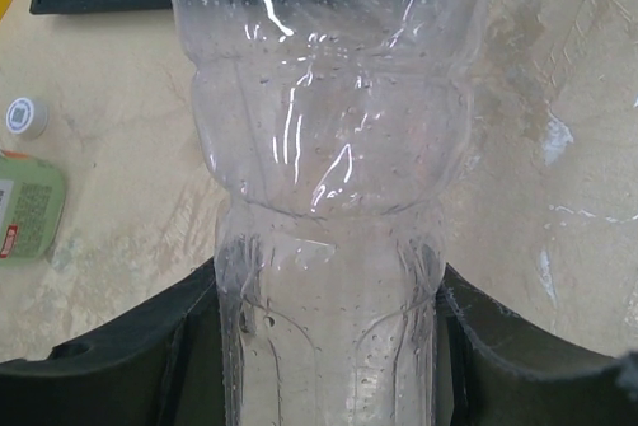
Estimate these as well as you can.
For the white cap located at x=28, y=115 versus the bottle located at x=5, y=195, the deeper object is the white cap.
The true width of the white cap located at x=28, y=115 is 32 mm.
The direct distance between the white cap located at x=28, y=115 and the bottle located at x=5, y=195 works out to 83 mm.
